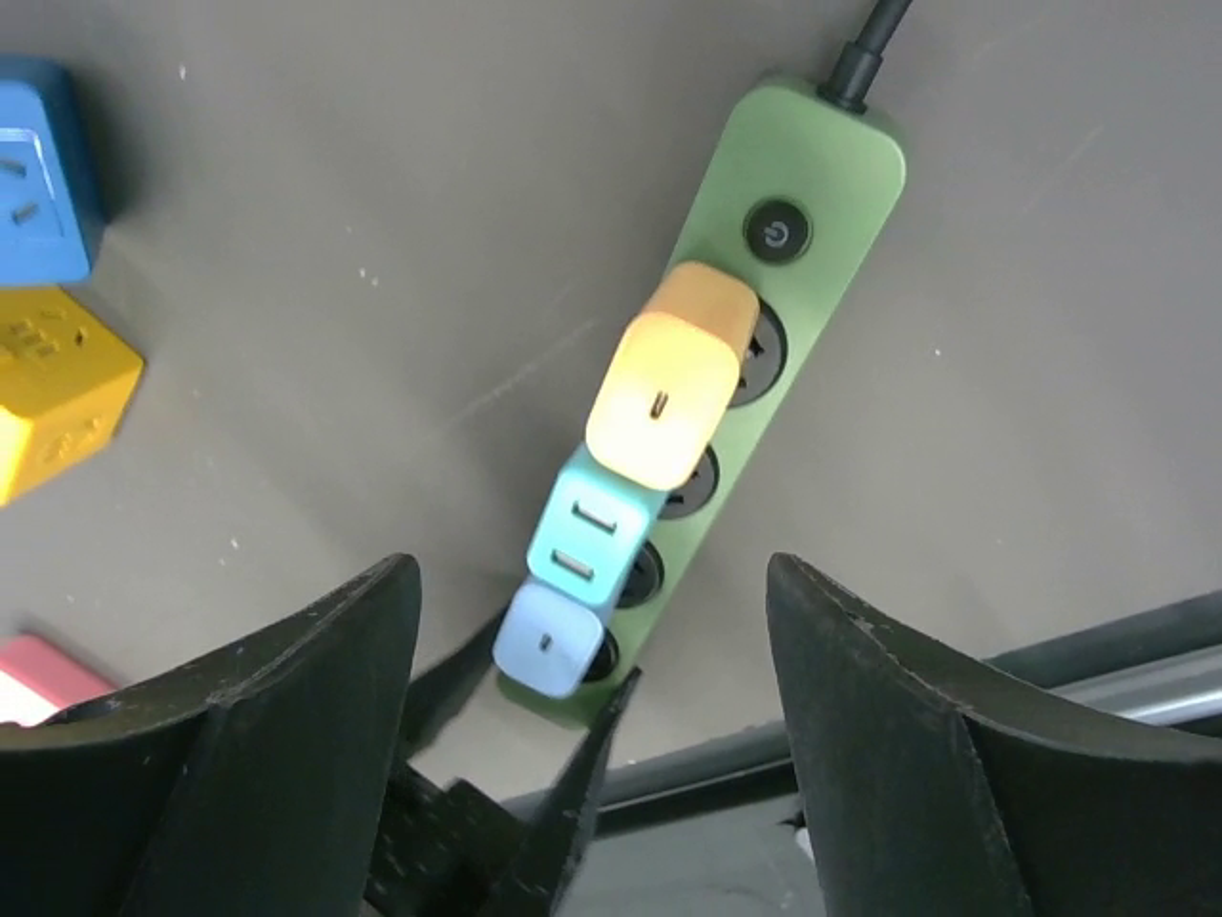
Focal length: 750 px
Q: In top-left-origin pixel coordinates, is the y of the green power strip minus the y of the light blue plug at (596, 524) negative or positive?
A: negative
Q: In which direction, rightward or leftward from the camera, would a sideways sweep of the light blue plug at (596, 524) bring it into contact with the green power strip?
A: rightward
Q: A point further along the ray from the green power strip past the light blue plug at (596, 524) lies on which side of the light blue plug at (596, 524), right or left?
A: left
